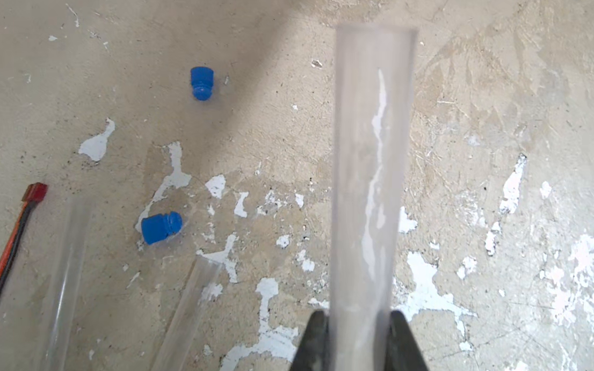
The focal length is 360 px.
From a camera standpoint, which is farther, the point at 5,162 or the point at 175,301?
the point at 5,162

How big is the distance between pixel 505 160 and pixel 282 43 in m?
0.186

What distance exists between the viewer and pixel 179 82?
29.0 cm

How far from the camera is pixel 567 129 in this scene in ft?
0.733

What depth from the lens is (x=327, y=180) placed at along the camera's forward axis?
0.815ft

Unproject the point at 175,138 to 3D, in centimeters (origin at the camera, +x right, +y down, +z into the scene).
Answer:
(-8.6, -3.4, 27.8)

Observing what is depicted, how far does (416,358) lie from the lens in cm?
7.3

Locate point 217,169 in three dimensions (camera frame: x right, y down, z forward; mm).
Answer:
(-53, -12, 266)

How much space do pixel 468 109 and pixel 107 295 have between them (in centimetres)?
26.2

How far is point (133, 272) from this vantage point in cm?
25.9

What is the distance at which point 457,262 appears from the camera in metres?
0.220

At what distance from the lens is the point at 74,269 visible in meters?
0.263

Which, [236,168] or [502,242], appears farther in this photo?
[236,168]

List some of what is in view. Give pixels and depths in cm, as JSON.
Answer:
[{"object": "table", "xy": [540, 62], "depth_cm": 23.8}]

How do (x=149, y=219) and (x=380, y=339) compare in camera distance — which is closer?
(x=380, y=339)

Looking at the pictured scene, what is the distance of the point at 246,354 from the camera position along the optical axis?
0.763 feet

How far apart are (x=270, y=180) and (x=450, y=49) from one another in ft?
0.537

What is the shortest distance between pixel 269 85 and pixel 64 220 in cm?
15.8
